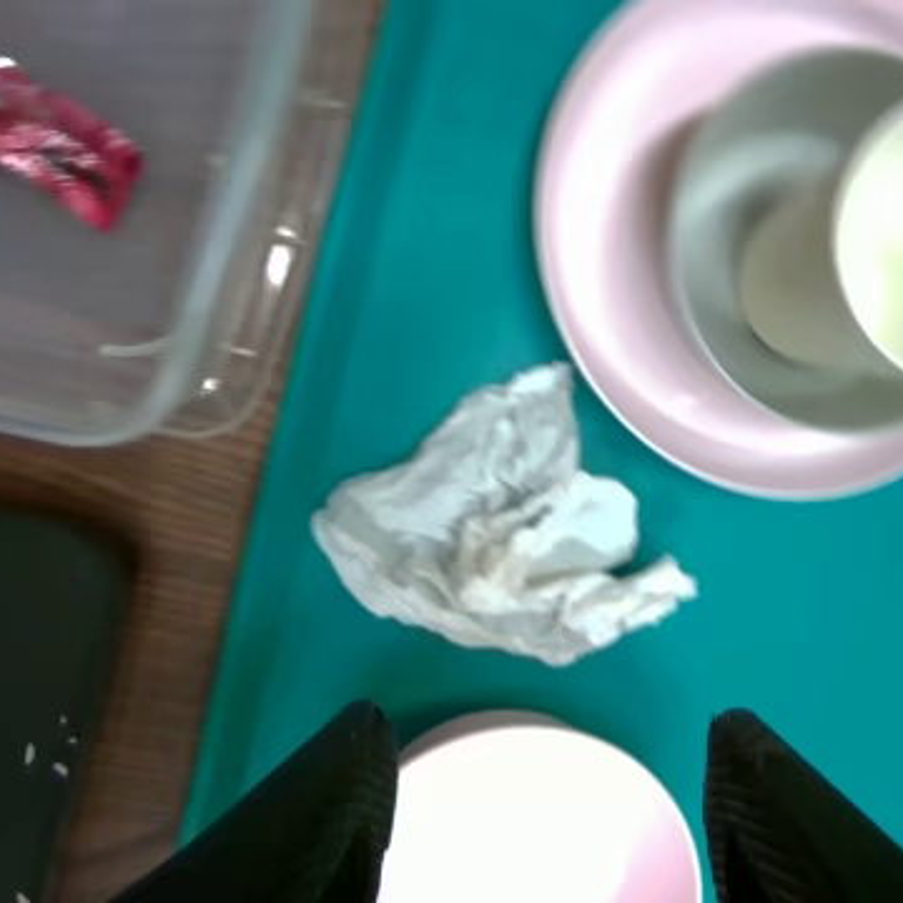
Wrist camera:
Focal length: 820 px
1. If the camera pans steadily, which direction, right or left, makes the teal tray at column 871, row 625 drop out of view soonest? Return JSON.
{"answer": "left"}
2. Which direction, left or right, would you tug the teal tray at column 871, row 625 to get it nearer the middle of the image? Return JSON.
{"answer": "left"}
